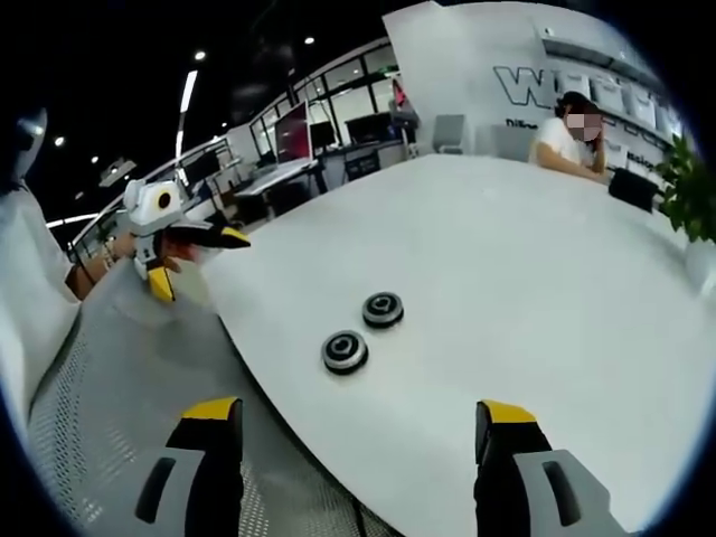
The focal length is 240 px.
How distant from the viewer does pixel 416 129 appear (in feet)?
6.897

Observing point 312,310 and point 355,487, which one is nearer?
point 355,487

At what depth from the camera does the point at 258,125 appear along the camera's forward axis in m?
4.256

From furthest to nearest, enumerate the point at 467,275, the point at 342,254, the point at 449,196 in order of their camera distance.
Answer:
the point at 449,196 > the point at 342,254 > the point at 467,275

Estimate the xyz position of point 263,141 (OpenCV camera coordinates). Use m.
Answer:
(-2.295, -3.444, 4.504)

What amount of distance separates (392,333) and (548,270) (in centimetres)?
23.4

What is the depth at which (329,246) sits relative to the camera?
420 mm

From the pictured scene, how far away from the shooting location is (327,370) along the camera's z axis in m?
0.214

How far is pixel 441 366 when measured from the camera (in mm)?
191

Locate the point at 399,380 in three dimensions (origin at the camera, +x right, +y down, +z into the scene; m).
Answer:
(0.034, 0.081, 0.190)

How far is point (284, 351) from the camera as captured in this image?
244 mm

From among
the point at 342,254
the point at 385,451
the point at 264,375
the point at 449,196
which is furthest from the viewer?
the point at 449,196

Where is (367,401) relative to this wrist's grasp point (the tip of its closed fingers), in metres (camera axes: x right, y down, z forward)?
(0.002, 0.034, 0.056)

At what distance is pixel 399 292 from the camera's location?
280mm

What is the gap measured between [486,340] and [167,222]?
1.361 feet

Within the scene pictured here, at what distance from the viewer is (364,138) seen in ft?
7.958

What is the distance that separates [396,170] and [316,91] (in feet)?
13.137

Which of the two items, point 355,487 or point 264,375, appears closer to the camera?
point 355,487

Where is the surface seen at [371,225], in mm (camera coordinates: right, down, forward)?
(23, -120, 453)

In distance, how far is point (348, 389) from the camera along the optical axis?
19.4 centimetres

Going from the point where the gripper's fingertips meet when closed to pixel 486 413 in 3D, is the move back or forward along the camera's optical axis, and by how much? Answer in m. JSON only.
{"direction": "back", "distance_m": 0.042}

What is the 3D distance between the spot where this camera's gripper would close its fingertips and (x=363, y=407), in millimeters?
65

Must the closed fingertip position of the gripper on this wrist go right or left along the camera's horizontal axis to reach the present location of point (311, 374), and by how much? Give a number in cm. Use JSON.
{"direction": "left", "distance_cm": 5.1}

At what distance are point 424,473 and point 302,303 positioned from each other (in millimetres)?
244

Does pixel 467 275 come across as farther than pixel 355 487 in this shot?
Yes

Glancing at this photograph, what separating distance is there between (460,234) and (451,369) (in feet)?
0.818

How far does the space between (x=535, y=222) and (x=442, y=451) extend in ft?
1.387
